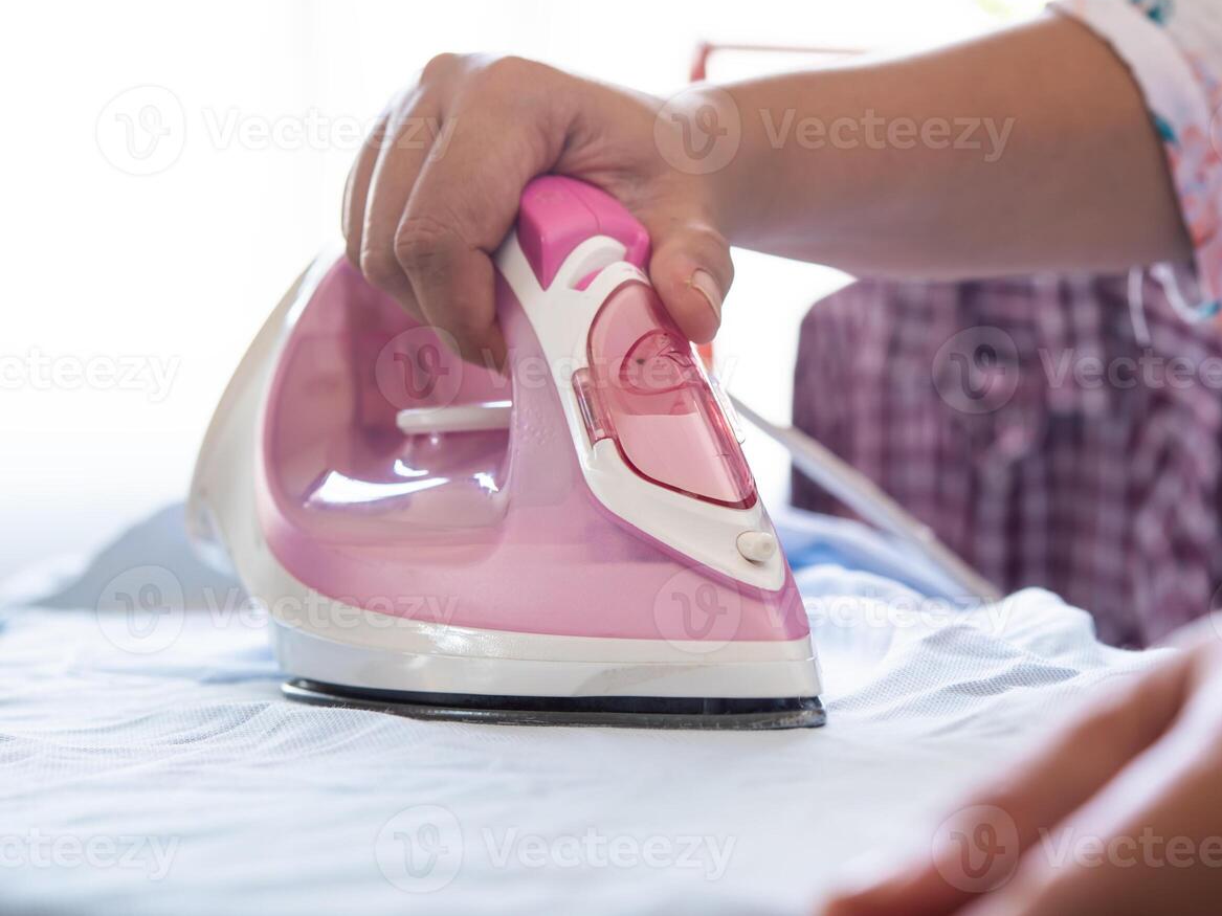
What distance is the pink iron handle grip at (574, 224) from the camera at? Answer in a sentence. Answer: It's 72.8 centimeters away.
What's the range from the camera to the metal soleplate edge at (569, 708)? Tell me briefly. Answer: 68.8 centimeters or so.
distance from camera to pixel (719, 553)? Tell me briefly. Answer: Estimated at 68.4 centimeters.
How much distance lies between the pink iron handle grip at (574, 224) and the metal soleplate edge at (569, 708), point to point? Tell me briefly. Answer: Estimated: 17.9 centimeters.
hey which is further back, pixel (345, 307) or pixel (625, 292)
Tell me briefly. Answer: Pixel (345, 307).
